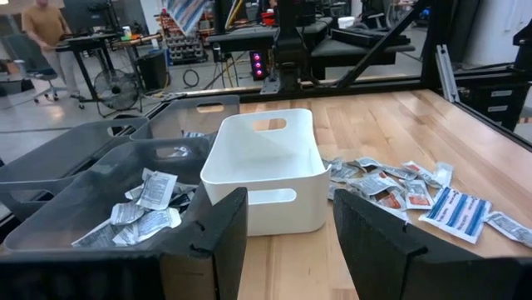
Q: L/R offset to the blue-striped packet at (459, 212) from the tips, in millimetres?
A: 207 mm right to line up with the blue-striped packet at (459, 212).
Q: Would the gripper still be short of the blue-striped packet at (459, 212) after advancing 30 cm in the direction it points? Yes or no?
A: No.
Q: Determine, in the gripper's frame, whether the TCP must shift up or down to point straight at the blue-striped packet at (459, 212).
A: For pointing at the blue-striped packet at (459, 212), the required vertical shift in the gripper's own frame is down.
